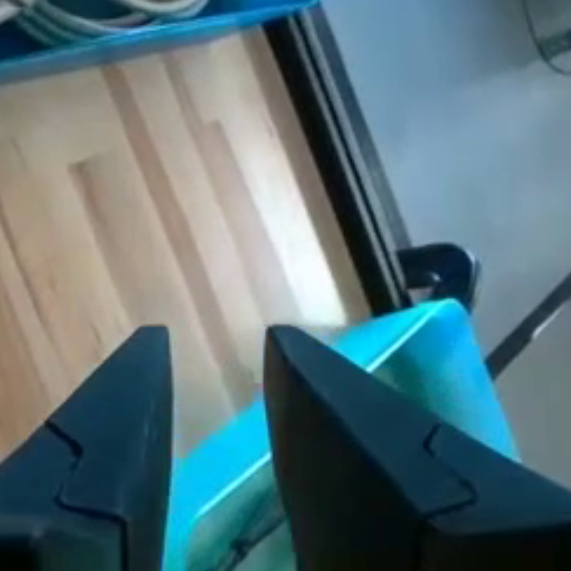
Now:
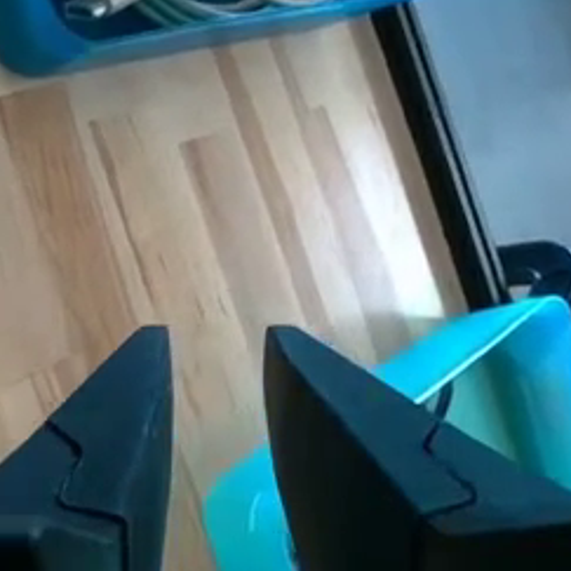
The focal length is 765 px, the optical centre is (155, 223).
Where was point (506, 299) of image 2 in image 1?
[406, 303]
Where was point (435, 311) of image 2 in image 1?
[338, 318]
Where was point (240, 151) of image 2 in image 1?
[133, 169]
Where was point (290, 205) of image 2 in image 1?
[187, 221]
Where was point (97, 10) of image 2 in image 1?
out of view
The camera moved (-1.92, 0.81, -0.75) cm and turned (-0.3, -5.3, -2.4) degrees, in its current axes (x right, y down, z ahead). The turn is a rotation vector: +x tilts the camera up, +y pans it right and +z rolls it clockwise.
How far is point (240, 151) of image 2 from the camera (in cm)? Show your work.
In image 1: (133, 169)
Lens distortion: small
With the camera's turn undone = (133, 169) rotated by (0.3, 5.3, 2.4) degrees = (206, 165)
Shift in x = 206 - 240 = -34 px
Pixels from centre = 206 - 155 = 51 px
Depth = (focal length * move right - pixels from centre * move ahead) / shift = (765 * (-1.92) - 51 * (-0.75)) / (-34) = (-1468.8 - (-38.25)) / (-34) = -1430.55 / (-34) = 42.1 cm
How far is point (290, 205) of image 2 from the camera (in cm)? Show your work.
In image 1: (187, 221)
Lens distortion: small
With the camera's turn undone = (187, 221) rotated by (0.3, 5.3, 2.4) degrees = (258, 220)
Shift in x = 258 - 290 = -32 px
Pixels from centre = 258 - 155 = 103 px
Depth = (focal length * move right - pixels from centre * move ahead) / shift = (765 * (-1.92) - 103 * (-0.75)) / (-32) = (-1468.8 - (-77.25)) / (-32) = -1391.55 / (-32) = 43.5 cm
